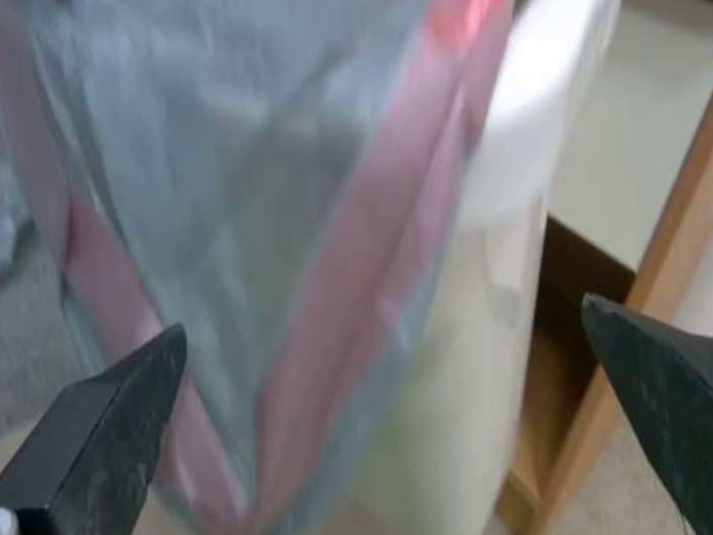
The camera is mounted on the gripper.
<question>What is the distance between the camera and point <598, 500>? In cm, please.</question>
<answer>~59.9 cm.</answer>
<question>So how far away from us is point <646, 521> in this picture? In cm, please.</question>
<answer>~59.0 cm.</answer>
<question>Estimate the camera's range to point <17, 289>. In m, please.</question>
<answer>~0.648 m.</answer>
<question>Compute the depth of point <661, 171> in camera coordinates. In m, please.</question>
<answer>~0.356 m.</answer>
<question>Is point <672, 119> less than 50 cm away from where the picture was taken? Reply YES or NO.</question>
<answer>YES.</answer>
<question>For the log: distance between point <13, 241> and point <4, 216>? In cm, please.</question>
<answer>~2.7 cm.</answer>
